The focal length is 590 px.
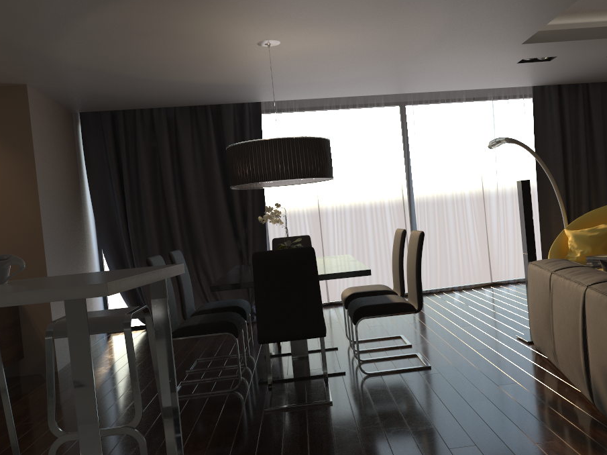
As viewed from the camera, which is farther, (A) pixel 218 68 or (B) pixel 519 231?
(B) pixel 519 231

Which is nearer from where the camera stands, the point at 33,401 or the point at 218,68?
the point at 33,401

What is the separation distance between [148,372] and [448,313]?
299 centimetres

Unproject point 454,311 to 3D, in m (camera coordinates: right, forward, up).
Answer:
(1.59, 6.11, -0.89)

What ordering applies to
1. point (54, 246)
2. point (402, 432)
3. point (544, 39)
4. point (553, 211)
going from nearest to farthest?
1. point (402, 432)
2. point (544, 39)
3. point (54, 246)
4. point (553, 211)

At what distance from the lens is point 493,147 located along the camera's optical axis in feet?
19.2

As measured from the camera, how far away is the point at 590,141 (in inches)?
293

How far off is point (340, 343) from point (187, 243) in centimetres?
265

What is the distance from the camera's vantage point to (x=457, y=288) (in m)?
7.55

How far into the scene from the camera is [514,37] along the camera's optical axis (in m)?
4.91

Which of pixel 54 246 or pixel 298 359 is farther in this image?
pixel 54 246

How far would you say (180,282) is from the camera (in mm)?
4786

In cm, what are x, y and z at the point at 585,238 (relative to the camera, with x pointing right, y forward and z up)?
(291, 587, -11)

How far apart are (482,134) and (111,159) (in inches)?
180

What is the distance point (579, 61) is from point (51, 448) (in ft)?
19.2

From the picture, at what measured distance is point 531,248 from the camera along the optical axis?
451 centimetres

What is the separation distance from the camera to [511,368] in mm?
3863

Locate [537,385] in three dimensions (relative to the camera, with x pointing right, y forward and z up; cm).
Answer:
(141, 345, -95)

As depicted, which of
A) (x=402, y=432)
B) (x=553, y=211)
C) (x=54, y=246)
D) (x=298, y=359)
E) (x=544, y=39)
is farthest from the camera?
(x=553, y=211)

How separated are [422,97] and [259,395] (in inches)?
192

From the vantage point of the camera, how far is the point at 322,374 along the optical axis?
421 centimetres

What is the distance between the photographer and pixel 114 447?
130 inches

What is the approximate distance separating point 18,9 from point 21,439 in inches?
98.8
